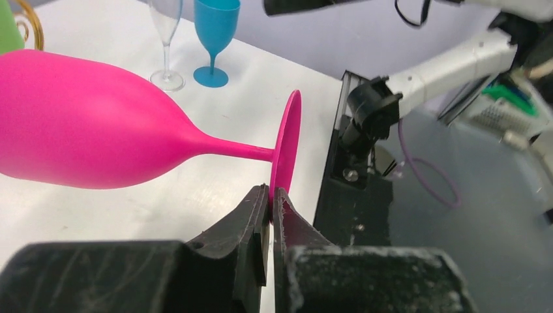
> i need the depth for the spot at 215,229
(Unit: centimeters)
about 8.7 centimeters
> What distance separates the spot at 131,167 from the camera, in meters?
about 0.155 meters
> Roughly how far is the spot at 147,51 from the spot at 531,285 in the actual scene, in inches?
about 34.2 inches
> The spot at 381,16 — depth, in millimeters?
about 680 millimeters
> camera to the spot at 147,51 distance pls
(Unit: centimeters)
about 61.7 centimeters
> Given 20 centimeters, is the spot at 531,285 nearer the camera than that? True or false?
false
